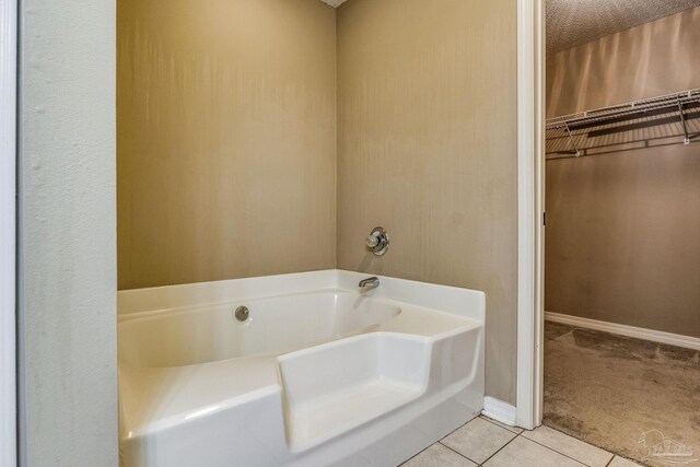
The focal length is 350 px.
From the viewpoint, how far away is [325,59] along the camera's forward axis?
228 cm

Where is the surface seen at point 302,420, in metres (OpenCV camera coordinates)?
(-0.15, 0.57, 1.07)

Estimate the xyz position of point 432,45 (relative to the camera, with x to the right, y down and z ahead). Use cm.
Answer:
(42, -95, 177)

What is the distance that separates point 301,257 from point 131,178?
3.23 feet

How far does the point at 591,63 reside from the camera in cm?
284

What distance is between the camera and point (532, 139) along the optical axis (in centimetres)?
141

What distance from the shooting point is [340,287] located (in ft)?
7.47

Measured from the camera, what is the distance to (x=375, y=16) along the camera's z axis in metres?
2.06

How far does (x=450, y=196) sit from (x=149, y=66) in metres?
1.53

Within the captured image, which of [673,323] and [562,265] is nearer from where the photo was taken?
[673,323]

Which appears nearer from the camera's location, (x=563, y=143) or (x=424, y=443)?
(x=424, y=443)

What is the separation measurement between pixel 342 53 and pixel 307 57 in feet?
0.84

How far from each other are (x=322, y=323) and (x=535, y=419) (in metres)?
1.14

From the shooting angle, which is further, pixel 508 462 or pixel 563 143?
pixel 563 143

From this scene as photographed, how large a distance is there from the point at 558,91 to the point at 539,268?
2343 millimetres

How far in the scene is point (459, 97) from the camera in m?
1.65

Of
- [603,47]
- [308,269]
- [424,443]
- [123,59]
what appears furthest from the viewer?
[603,47]

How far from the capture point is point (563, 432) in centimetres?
141

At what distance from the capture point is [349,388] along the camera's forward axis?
1.22m

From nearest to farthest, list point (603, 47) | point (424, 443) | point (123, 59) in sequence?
point (424, 443), point (123, 59), point (603, 47)

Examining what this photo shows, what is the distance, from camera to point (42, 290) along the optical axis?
0.57 meters

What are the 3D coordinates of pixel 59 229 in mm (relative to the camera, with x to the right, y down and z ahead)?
(-488, -7, 587)

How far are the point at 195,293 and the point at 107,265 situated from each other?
1174mm
